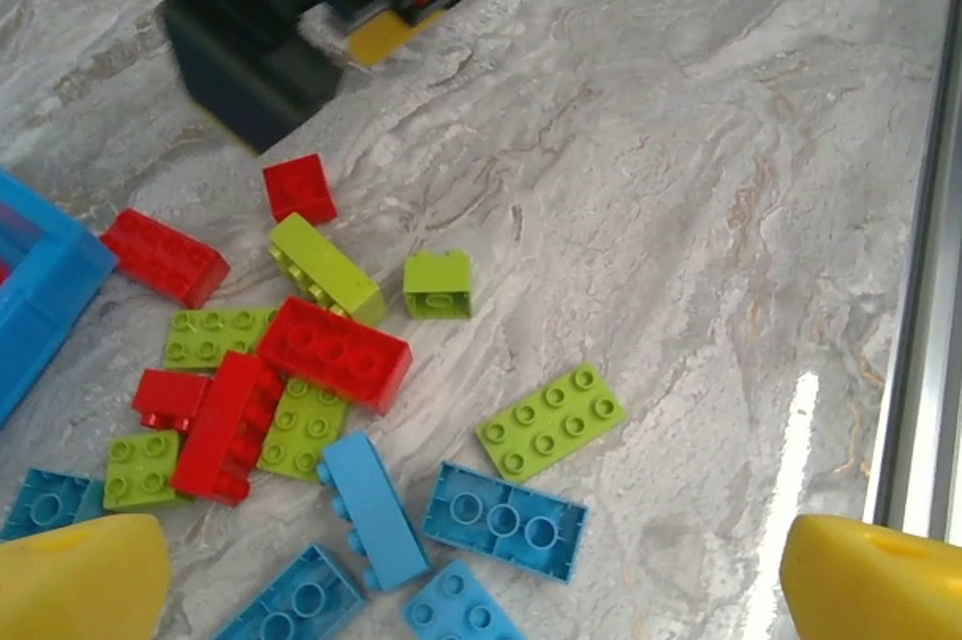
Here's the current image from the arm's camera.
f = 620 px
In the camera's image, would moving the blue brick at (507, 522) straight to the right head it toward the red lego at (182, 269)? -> no
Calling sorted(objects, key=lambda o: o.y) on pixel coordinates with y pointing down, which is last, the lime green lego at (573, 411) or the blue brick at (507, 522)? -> the blue brick
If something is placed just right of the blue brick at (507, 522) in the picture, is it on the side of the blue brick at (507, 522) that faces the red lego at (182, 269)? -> no
